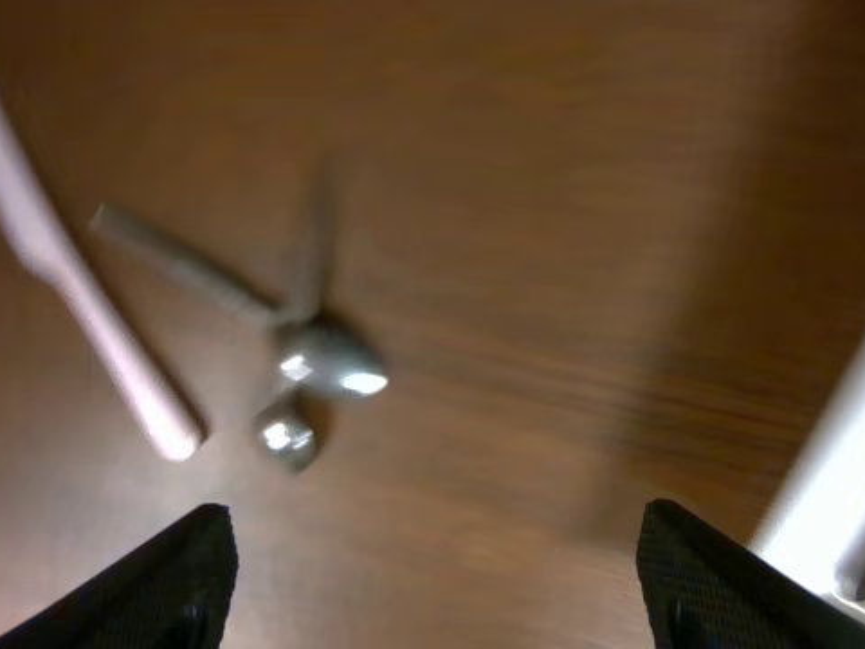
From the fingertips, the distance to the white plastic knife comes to 22.9 cm.
